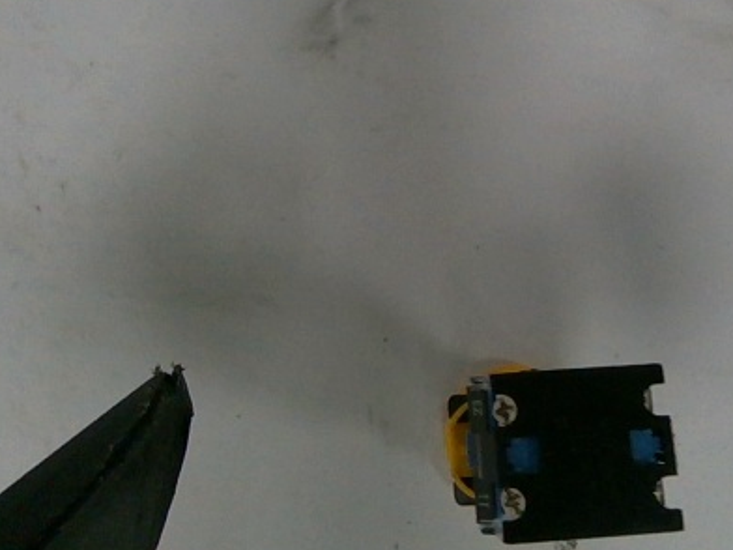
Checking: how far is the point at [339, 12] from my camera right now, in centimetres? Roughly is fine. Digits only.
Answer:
23
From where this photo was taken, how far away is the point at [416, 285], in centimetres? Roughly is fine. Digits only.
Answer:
21
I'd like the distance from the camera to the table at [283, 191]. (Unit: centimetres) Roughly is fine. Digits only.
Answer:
22
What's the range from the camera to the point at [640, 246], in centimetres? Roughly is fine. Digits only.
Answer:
21
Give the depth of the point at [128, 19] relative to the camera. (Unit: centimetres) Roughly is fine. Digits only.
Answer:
23
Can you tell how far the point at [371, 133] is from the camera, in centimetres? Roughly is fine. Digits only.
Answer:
22
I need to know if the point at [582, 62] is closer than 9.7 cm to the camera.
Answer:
no
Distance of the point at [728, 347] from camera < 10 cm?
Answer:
no
